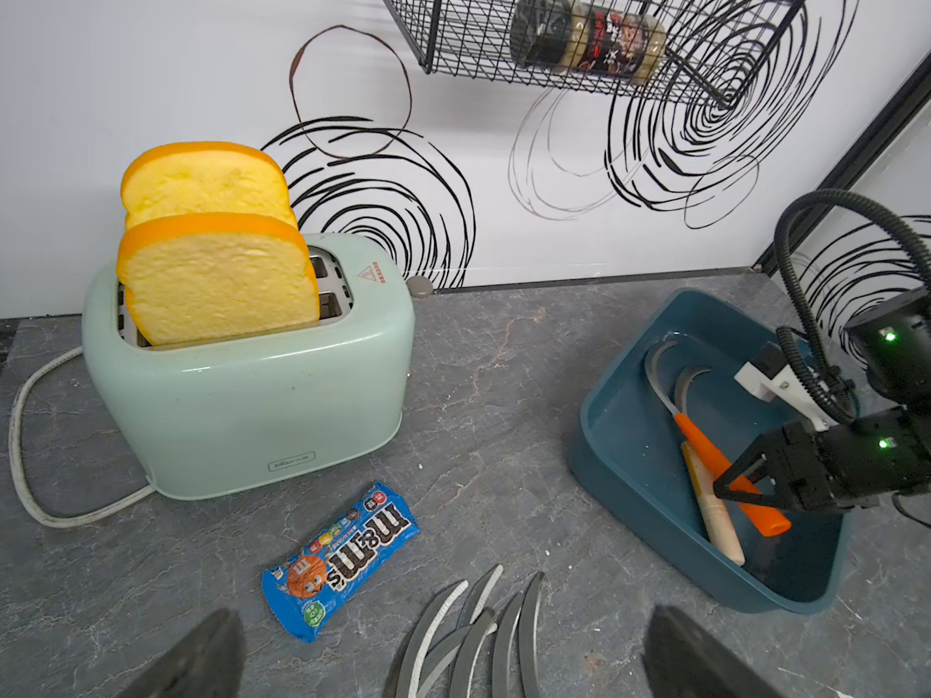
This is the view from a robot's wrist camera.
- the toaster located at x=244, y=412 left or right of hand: left
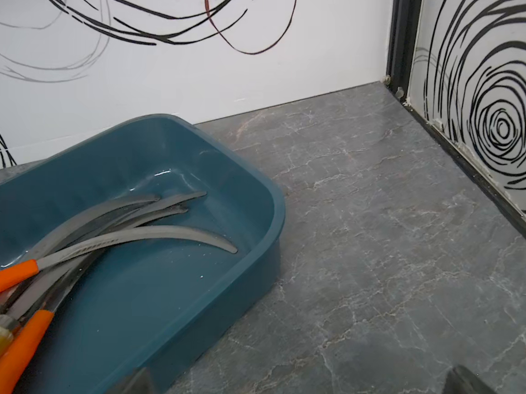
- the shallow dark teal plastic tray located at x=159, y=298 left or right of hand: left
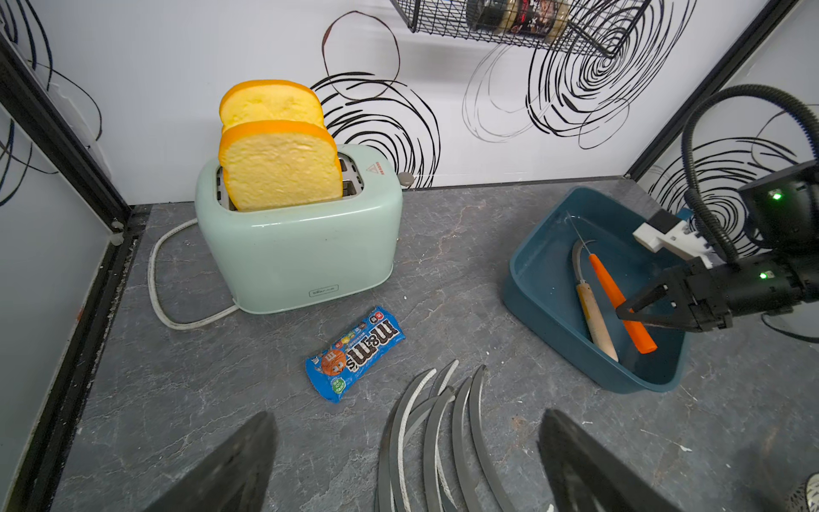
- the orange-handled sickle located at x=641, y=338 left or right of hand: right
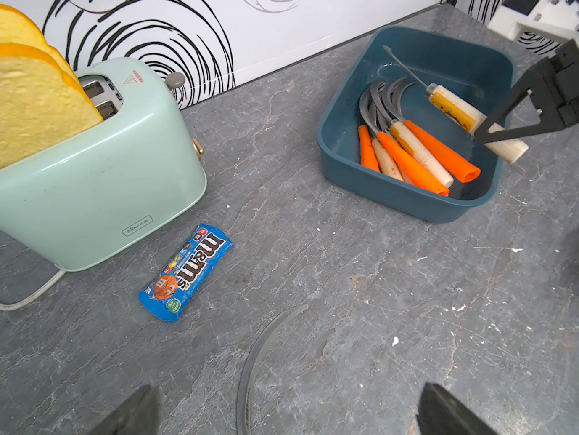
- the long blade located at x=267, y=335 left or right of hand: left
